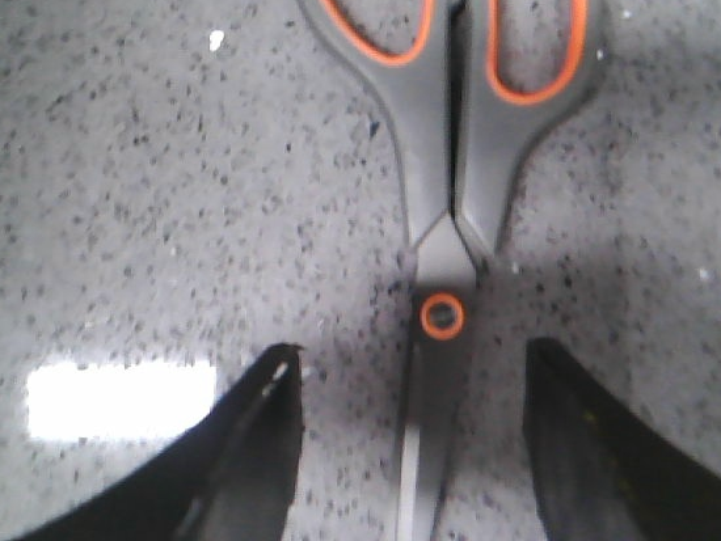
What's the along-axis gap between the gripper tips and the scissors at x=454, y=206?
2 inches
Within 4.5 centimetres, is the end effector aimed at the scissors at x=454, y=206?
yes
